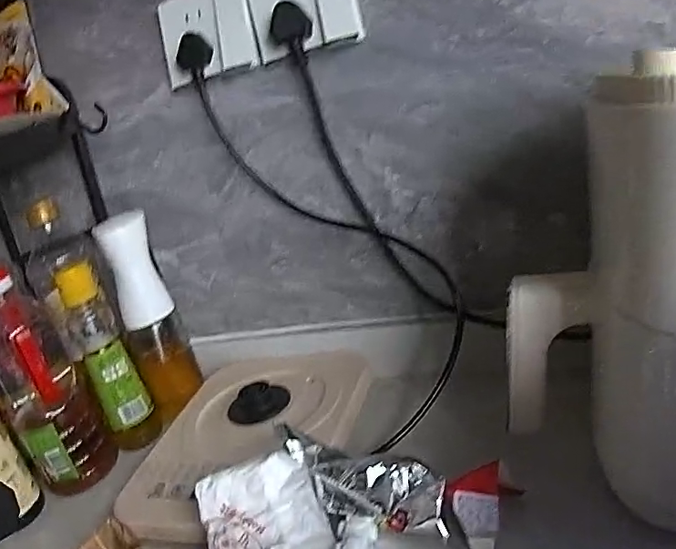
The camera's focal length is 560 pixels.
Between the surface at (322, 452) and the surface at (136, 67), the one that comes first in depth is the surface at (322, 452).
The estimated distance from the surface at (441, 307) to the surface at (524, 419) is 15.7 centimeters.
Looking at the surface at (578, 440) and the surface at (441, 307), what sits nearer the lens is the surface at (578, 440).
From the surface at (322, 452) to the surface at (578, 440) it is 18.6 centimeters.
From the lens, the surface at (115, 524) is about 34.5 centimeters away.
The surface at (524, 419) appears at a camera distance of 34.7 centimeters.
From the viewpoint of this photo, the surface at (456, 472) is 36.4 centimeters away.
